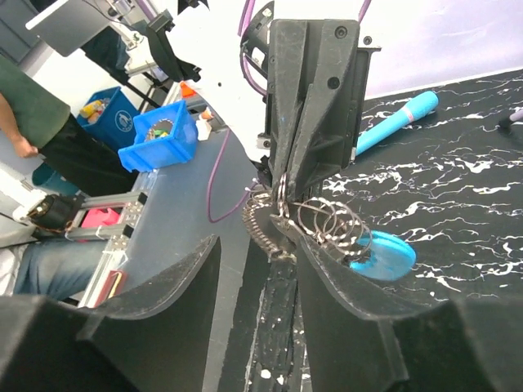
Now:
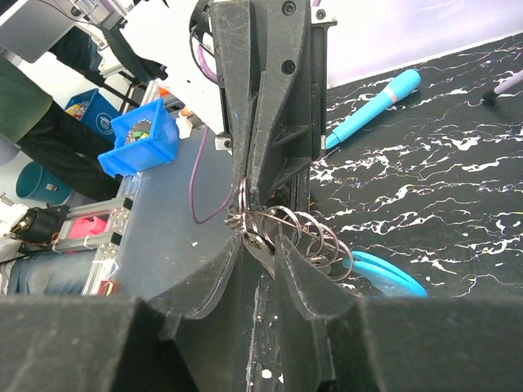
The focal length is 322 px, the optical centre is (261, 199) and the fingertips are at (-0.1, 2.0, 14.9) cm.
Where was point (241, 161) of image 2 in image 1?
[283, 158]
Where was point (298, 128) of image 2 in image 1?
[333, 137]
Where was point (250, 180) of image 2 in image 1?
[289, 175]
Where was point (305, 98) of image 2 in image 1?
[343, 111]
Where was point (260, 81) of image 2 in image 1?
[307, 92]
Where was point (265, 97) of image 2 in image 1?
[310, 106]
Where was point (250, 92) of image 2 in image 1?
[297, 100]
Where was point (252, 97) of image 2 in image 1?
[297, 105]
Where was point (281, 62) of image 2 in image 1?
[328, 78]
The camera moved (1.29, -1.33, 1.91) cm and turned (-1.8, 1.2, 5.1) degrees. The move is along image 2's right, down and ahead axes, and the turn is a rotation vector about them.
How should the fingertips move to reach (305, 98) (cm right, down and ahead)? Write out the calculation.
In image 1: (343, 111)
Lens distortion: too large to triangulate
Estimated depth ≈ 20.0 cm
Right of the camera = (x - centre x) · depth / focal length = (305 - 261) · 20.0 / 322 = 2.7 cm
Down from the camera = (y - centre y) · depth / focal length = (98 - 199) · 20.0 / 322 = -6.3 cm
Offset = (right, down, depth) - fingertips = (2.7, -6.3, 20.0) - (-0.1, 2.0, 14.9) = (2.8, -8.3, 5.1) cm
Would the fingertips close on that exact spot? no
